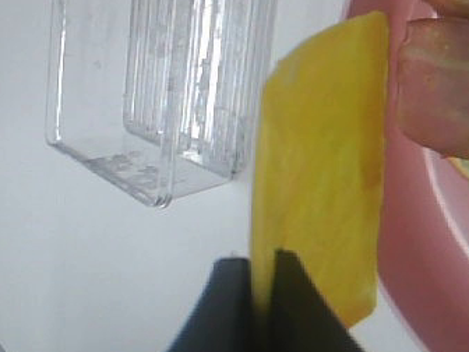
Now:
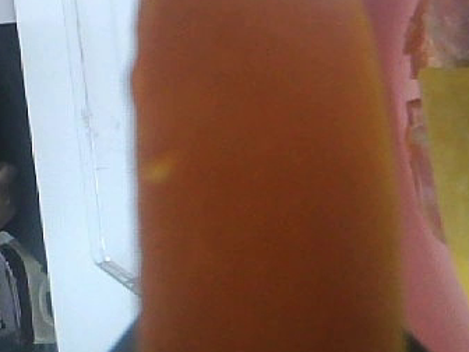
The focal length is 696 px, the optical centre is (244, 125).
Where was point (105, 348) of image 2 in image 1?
[20, 237]
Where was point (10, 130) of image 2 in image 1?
out of view
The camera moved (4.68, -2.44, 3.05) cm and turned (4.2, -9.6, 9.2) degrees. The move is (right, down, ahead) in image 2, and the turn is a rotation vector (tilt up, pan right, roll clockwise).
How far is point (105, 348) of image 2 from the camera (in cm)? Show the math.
Same point in image 1: (20, 237)
Lens distortion: small
Corrected for the turn = (20, 237) rotated by (-4.2, 9.6, -9.2) degrees = (164, 310)
Disparity in x = 164 − 105 = 59 px
Pixels from centre = 164 − 244 = -80 px
Depth = (focal length × move right − pixels from centre × move ahead) / disparity = (696 × 4.68 − (-80) × 3.05) / 59 = (3257.28 − (-244)) / 59 = 3501.28 / 59 = 59.3 cm
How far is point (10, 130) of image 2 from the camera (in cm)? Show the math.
Same point in image 1: out of view, so can't triangulate
Estimated depth ≈ 111.1 cm
